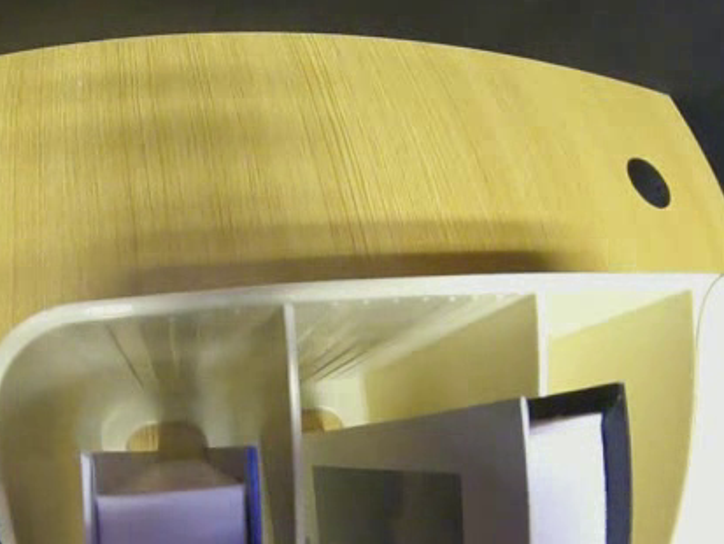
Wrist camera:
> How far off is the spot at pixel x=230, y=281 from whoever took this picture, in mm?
341 mm.
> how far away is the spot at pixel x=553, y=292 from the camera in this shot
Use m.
0.195 m.
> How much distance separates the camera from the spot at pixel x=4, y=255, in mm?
309 mm.
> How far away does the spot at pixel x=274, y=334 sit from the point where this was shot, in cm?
17.2 cm.
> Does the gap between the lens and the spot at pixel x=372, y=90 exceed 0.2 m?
Yes.
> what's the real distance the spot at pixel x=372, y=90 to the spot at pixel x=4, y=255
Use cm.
30.8 cm.
